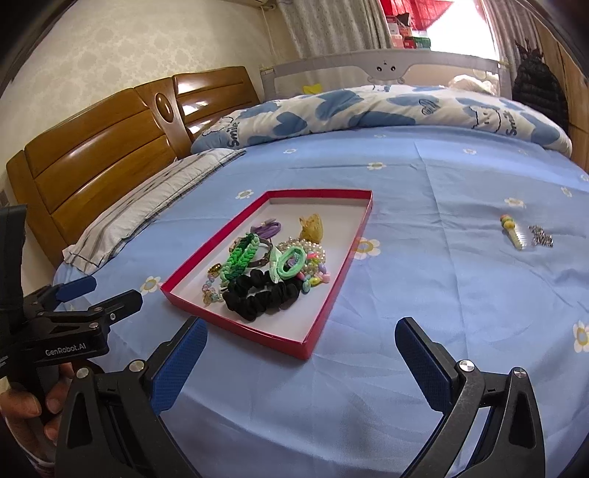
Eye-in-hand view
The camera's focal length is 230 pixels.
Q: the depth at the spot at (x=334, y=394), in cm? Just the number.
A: 15.0
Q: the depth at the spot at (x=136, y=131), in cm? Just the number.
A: 76.1
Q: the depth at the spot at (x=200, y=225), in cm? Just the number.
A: 44.2
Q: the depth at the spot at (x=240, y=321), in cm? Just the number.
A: 22.9
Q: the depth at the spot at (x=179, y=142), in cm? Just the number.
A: 100.0
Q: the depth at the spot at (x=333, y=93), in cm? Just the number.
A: 81.3
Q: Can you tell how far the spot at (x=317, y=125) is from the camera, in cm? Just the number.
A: 84.5
